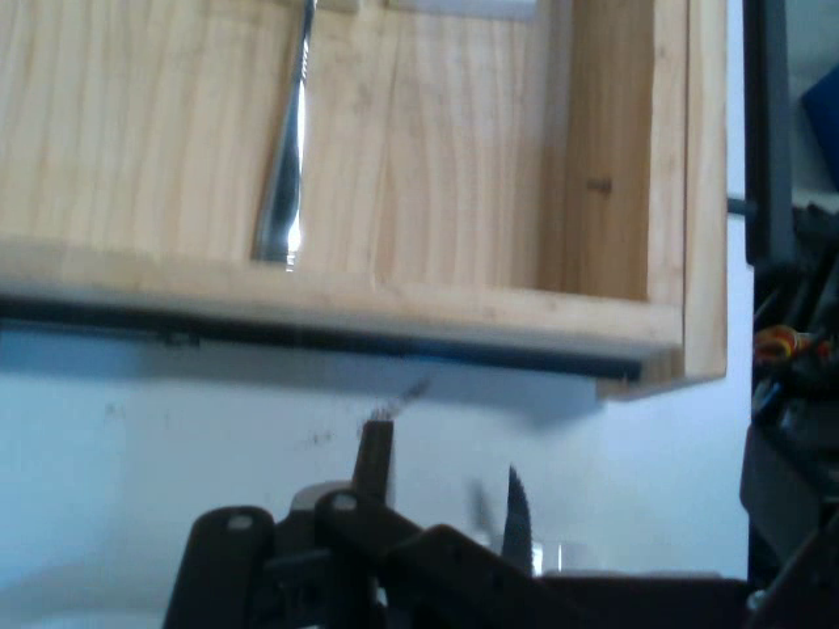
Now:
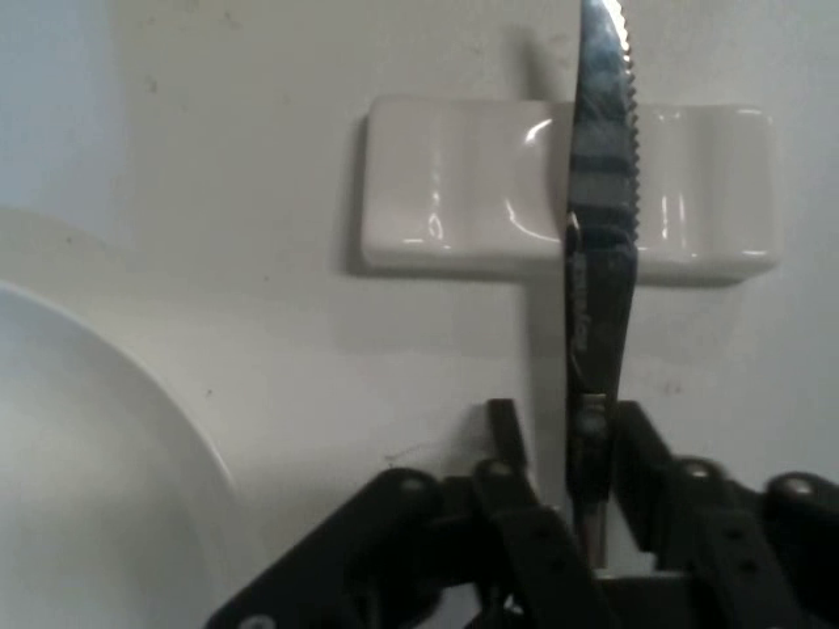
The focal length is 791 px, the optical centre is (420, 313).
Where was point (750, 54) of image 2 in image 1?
[595, 510]
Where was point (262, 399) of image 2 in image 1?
out of view
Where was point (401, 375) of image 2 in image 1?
out of view
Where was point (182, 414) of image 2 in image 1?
out of view
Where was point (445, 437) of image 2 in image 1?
out of view
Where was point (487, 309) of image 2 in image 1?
out of view
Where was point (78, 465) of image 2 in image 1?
out of view
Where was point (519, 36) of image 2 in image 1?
[472, 488]
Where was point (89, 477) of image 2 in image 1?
out of view
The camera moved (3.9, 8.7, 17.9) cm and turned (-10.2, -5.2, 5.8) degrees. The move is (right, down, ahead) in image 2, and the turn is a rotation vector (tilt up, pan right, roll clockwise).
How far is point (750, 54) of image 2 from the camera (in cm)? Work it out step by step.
Match in image 1: (595, 510)
Lens distortion: small
Corrected for the turn = (595, 510) rotated by (10.2, 5.2, -5.8) degrees = (679, 346)
Disparity in y = 346 − 54 = 292 px
Pixels from centre = 346 − 313 = 33 px
Depth = (focal length × move down − pixels from centre × move ahead) / disparity = (791 × 8.7 − 33 × 17.9) / 292 = (6881.7 − 590.7) / 292 = 6291 / 292 = 21.5 cm
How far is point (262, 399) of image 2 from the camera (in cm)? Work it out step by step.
Match in image 1: out of view, so can't triangulate
Depth by eye ≈ 21.0 cm
